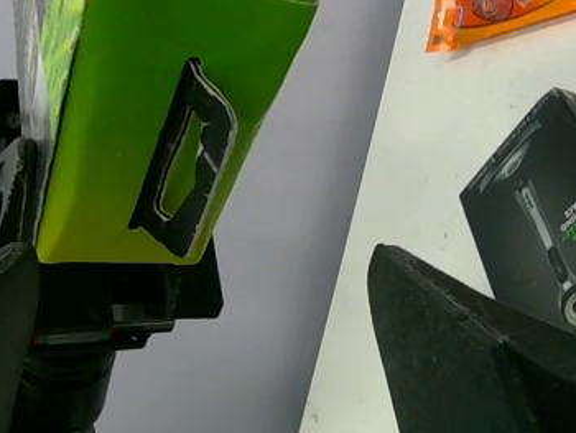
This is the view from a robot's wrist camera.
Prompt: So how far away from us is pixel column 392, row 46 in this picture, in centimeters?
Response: 78.7 cm

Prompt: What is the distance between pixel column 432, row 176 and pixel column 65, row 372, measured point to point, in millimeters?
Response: 397 mm

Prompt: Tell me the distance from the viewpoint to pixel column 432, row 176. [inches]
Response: 23.4 in

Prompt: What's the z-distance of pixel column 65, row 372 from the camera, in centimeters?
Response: 28.8 cm

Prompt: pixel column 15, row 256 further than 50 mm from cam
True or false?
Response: True

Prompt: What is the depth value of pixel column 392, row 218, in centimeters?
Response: 64.5 cm

